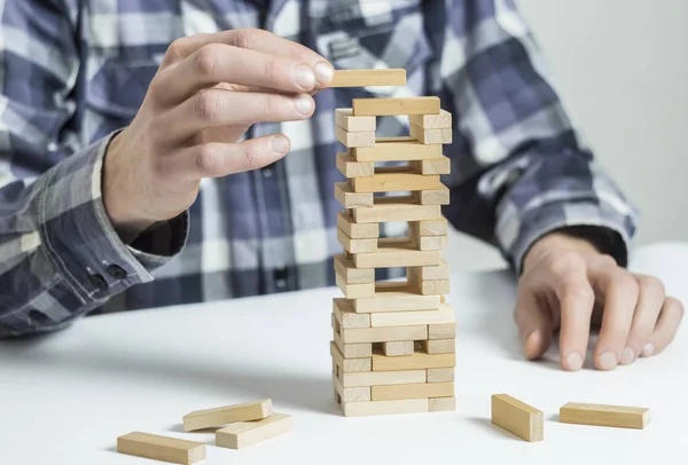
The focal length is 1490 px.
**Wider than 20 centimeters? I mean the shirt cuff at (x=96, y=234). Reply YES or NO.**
NO

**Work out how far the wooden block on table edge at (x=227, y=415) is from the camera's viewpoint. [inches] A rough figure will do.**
36

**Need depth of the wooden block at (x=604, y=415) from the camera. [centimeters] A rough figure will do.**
91

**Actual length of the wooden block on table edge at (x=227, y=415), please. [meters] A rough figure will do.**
0.05

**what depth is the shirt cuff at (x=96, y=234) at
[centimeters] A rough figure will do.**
104

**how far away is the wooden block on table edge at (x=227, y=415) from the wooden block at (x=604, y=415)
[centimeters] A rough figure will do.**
23

